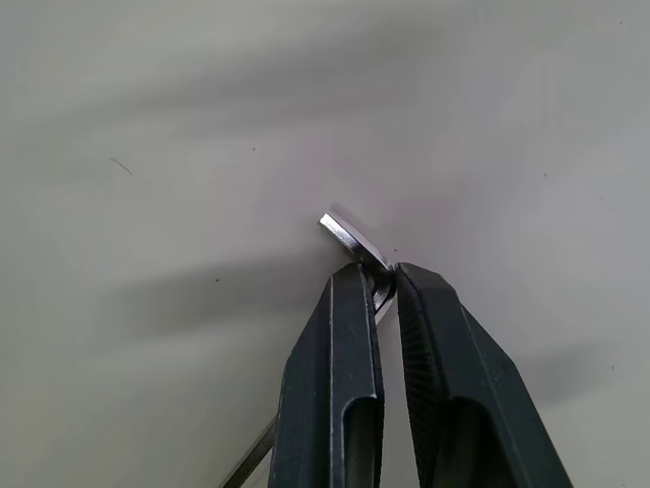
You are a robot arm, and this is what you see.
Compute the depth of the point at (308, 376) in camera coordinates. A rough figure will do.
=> The point at (308, 376) is at a depth of 6 cm.
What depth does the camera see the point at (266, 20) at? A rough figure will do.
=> The camera is separated from the point at (266, 20) by 11 cm.
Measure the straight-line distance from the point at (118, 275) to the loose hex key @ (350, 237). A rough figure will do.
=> A string stretched from the point at (118, 275) to the loose hex key @ (350, 237) would measure 6 cm.
